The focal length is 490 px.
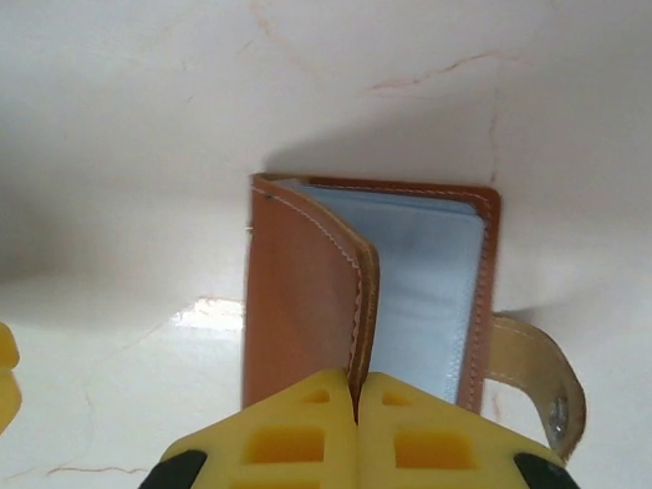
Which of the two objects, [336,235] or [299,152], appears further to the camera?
[299,152]

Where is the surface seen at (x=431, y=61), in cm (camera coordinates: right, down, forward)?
(3.1, -5.3, 13.9)

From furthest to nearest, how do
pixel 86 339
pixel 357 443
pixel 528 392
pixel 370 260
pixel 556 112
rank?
1. pixel 86 339
2. pixel 528 392
3. pixel 556 112
4. pixel 370 260
5. pixel 357 443

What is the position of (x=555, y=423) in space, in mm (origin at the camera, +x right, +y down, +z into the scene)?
(73, 57, 152)

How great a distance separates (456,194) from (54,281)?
142mm

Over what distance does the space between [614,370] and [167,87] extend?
167 mm

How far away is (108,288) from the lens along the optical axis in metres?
0.175

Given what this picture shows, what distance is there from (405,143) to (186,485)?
0.369 ft

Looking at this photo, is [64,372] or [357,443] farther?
[64,372]

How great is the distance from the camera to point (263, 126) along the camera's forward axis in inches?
5.98

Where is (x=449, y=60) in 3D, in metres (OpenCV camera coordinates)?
(0.036, -0.053, 0.138)

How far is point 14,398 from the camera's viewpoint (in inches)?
5.40

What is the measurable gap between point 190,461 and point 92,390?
144 millimetres

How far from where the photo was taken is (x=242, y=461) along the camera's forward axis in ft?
0.212

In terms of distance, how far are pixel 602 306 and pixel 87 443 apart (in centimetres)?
19.1

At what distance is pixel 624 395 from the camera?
6.01 inches

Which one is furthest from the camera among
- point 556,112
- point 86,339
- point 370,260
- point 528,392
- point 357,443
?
point 86,339

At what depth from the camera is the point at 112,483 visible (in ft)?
0.645

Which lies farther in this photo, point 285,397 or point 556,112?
point 556,112

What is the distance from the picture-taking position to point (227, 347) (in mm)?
173

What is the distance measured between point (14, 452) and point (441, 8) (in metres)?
0.225

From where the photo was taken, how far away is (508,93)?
0.450 ft

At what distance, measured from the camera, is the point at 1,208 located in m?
0.175
